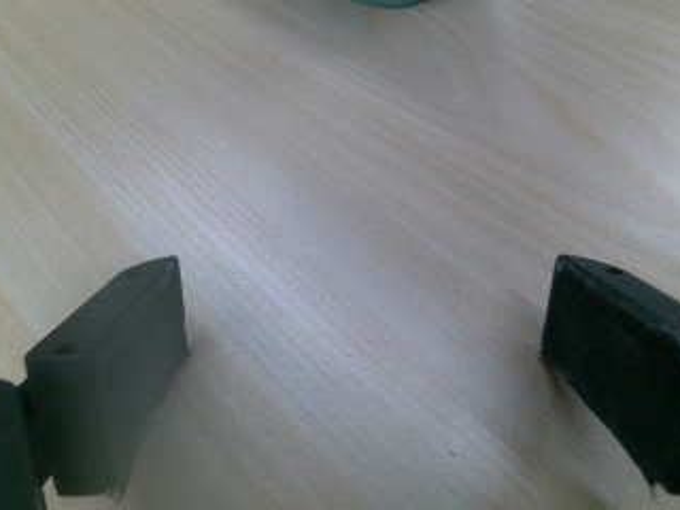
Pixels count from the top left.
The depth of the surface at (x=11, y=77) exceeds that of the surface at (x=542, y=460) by 4.9cm.
